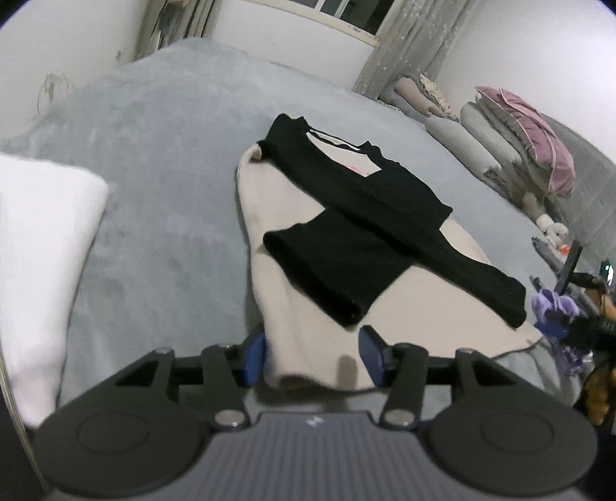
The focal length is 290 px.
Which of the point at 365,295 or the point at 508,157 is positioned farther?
the point at 508,157

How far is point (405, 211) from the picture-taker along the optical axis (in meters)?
0.38

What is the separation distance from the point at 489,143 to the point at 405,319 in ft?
4.55

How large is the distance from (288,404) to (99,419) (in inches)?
4.29

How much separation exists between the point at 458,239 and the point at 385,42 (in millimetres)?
2600

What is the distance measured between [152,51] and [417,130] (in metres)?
2.07

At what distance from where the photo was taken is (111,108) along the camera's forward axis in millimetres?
279

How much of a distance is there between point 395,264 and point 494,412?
23.6cm

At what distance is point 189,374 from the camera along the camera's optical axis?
3.51 inches

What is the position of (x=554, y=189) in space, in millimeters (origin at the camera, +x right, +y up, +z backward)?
(1163, 376, -991)

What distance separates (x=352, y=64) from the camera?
7.288 feet

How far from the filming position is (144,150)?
0.25 m

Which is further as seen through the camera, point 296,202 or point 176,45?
point 176,45

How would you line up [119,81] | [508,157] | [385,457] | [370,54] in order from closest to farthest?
[385,457] < [119,81] < [508,157] < [370,54]

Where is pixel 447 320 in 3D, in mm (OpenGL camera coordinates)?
(131, -52, -258)

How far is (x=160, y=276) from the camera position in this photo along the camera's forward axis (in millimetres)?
163

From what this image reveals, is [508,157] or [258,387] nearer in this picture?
[258,387]

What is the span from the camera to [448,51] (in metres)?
2.12

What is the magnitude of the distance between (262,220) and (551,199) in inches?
64.81

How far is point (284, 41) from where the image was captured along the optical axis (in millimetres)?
1948

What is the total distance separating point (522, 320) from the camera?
0.30 meters

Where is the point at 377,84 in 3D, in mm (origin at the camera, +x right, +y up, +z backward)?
(597, 1728, -2270)

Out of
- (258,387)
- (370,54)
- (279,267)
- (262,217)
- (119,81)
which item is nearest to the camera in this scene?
(258,387)
